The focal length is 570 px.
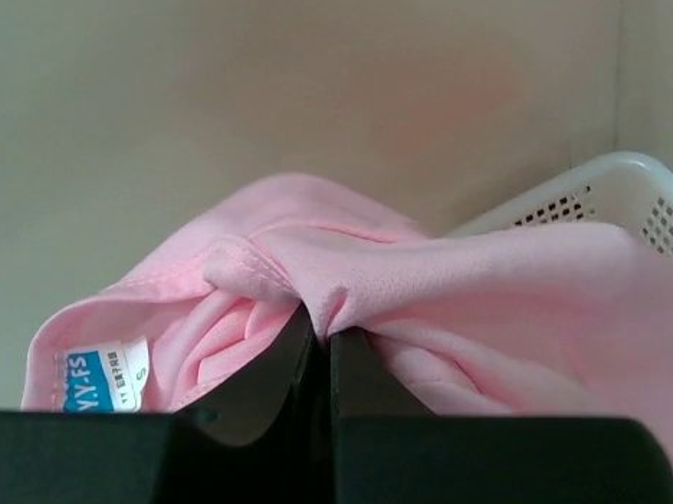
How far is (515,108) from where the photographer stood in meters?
0.43

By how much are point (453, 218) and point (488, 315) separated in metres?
0.40

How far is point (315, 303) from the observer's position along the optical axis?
4.70 inches

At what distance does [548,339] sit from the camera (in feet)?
0.46

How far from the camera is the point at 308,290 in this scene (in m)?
0.12

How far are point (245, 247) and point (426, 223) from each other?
1.260 ft

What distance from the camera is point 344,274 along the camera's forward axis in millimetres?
122

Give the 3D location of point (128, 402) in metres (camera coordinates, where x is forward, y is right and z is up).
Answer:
(0.159, -0.058, -0.042)

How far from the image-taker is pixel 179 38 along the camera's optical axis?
0.954ft

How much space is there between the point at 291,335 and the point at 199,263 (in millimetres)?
51

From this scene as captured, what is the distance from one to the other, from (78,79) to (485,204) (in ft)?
1.17

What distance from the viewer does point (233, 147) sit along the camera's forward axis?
36.1 centimetres

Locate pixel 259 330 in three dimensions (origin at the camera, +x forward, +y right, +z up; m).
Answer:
(0.145, -0.020, -0.020)

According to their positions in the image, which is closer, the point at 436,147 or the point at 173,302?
the point at 173,302

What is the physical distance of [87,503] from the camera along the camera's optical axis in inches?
1.20

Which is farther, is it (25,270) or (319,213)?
(25,270)

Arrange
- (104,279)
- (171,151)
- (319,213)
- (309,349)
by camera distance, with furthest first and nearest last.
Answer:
(104,279)
(171,151)
(319,213)
(309,349)

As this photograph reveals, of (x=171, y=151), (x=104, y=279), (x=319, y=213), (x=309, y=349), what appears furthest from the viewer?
(x=104, y=279)

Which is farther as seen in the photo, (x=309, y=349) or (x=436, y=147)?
(x=436, y=147)

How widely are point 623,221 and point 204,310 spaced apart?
0.43 metres

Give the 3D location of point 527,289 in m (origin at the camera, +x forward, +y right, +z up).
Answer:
(0.128, 0.044, -0.009)

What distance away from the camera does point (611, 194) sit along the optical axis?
46.0cm

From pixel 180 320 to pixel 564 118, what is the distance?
403mm
